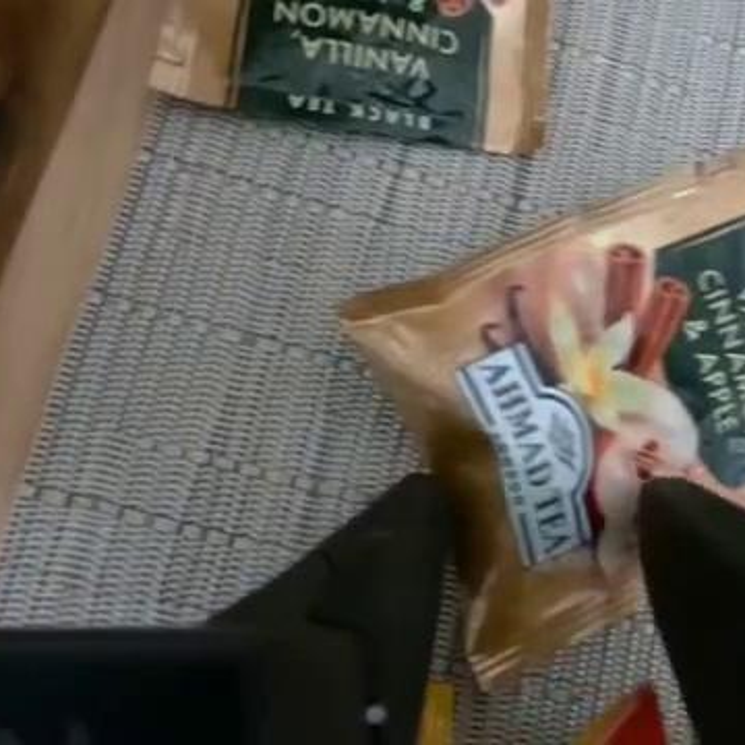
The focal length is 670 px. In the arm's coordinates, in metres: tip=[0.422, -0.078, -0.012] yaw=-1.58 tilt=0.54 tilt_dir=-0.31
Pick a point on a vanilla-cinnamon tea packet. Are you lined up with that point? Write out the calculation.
Vanilla-cinnamon tea packet: at (607, 394)
Where the gripper would land: (539, 489)
Gap right in the image ≈ 0.009 m
Gap up in the image ≈ 0.015 m
Image right, in the arm's axes = (cos(yaw), sin(yaw)) = (cos(-1.58), sin(-1.58)) = (-0.009, -1.000)
Image up, in the arm's axes = (-sin(yaw), cos(yaw)) = (1.000, -0.009)
Move = gap right × image right + gap up × image up = 0.009 × (-0.009, -1.000) + 0.015 × (1.000, -0.009) = (0.015, -0.009) m
Target = tip + move = (0.422, -0.078) + (0.015, -0.009) = (0.437, -0.087) m
Distance to move = √(0.015² + (-0.009)²) = 0.017 m
Lined up (within 0.02 m)? 0.017 < 0.02, so yes
